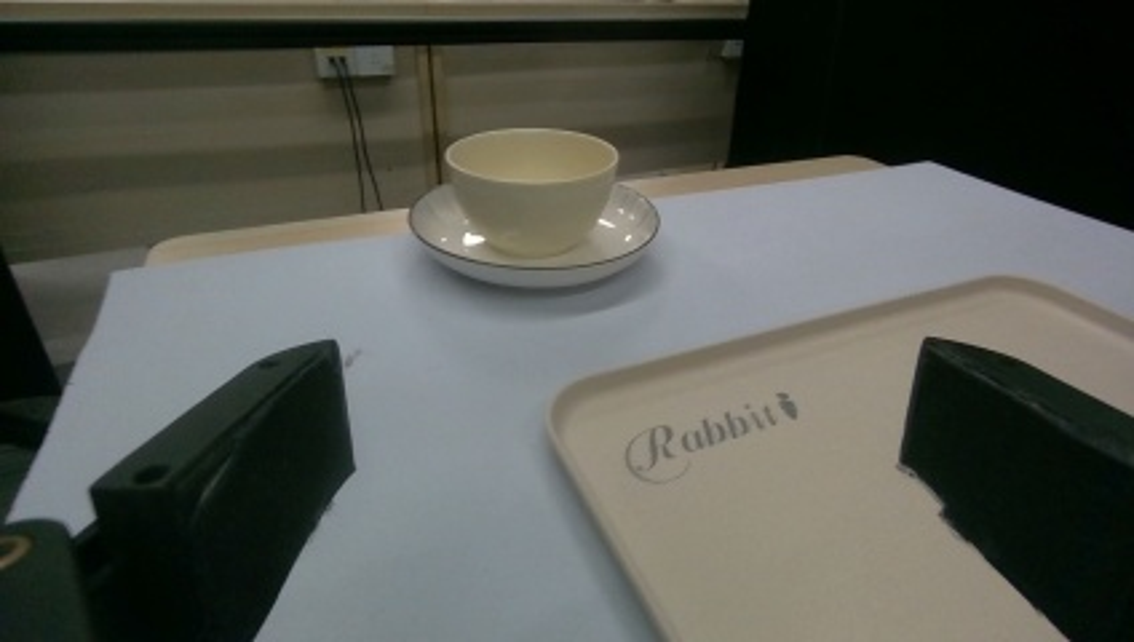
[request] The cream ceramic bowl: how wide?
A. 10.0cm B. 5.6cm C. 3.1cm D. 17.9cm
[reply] A
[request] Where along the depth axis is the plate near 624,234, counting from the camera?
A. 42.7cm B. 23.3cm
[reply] A
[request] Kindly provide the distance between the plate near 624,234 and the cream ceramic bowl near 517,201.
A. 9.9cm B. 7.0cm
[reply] A
